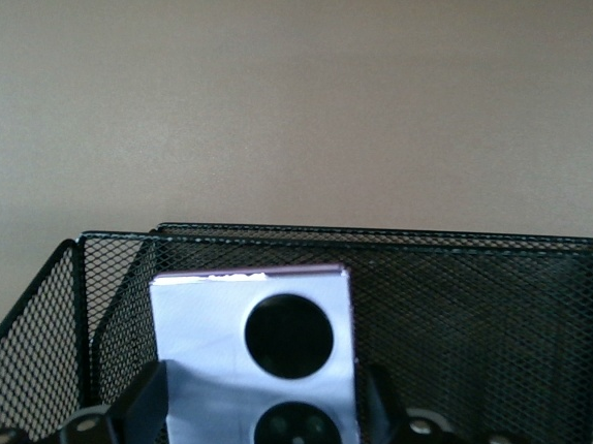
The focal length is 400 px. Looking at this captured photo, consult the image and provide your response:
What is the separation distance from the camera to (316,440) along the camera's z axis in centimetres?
14.2

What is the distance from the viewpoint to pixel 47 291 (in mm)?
146

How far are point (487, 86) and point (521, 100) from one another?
19 mm

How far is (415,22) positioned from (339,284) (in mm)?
153

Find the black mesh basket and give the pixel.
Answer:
[376, 233]

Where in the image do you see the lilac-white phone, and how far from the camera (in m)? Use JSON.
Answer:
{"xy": [222, 336], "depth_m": 0.144}

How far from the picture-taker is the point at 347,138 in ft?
0.712

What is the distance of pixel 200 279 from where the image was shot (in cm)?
14.3

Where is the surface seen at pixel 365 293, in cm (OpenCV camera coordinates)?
(3.7, 3.9, 21.7)

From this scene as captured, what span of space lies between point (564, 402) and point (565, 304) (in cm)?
5.3

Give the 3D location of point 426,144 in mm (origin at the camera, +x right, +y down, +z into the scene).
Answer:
(68, -41, 212)

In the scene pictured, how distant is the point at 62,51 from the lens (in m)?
0.236

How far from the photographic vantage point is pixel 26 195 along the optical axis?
243 mm

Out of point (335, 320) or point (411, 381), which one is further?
point (411, 381)

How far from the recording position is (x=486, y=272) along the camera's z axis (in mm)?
208

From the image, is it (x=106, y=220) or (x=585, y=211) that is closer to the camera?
(x=585, y=211)

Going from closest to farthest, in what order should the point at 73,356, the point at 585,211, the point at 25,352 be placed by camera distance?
the point at 25,352
the point at 73,356
the point at 585,211

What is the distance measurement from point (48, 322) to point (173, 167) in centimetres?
11.0

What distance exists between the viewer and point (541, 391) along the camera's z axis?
209 mm
